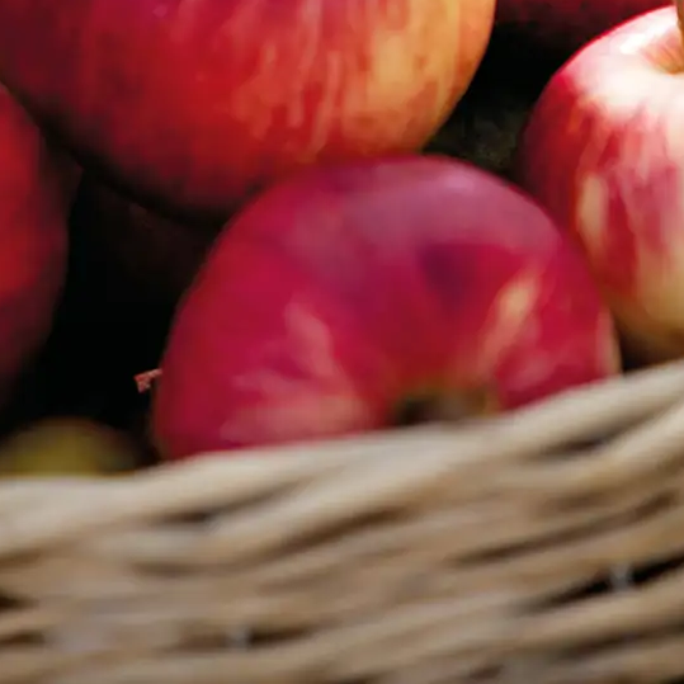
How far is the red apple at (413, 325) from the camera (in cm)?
85.4
